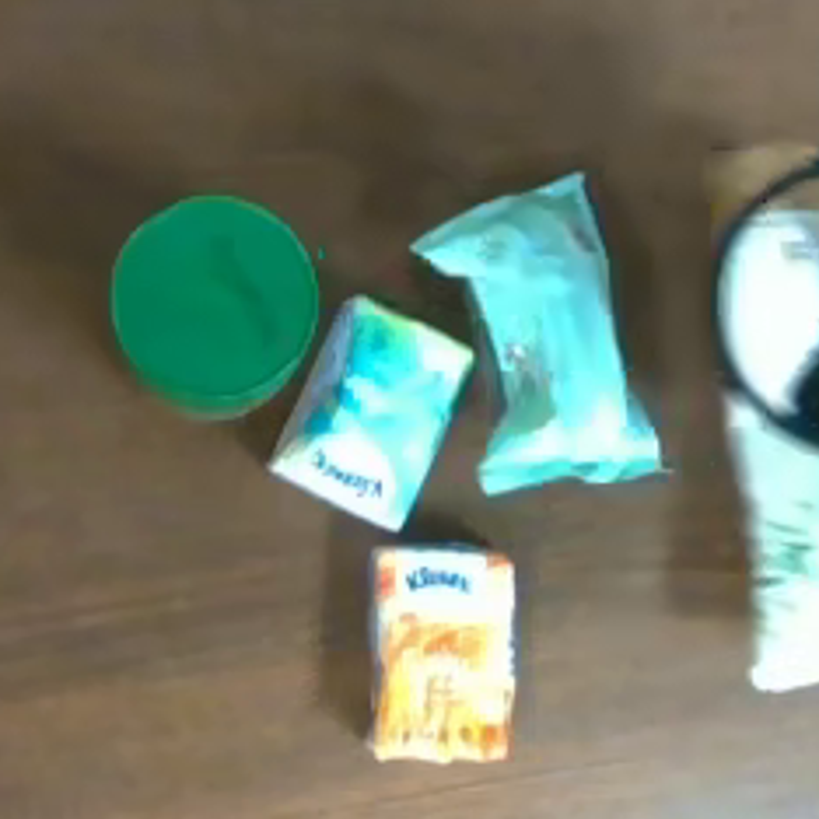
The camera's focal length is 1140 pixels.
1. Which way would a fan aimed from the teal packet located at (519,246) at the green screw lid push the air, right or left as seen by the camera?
left
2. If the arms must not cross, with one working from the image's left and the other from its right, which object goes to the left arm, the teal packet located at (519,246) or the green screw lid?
the green screw lid
